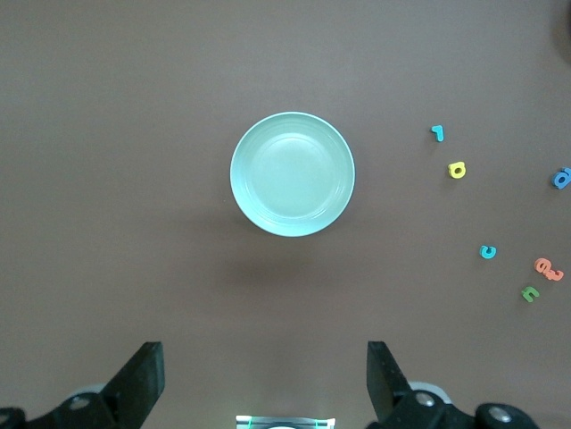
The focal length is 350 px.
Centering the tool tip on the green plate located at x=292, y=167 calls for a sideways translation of 16 mm to the right.
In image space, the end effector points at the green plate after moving up.
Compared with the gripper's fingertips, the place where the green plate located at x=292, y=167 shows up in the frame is higher.
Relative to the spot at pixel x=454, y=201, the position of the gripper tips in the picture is lower.
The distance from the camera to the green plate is 566 mm.
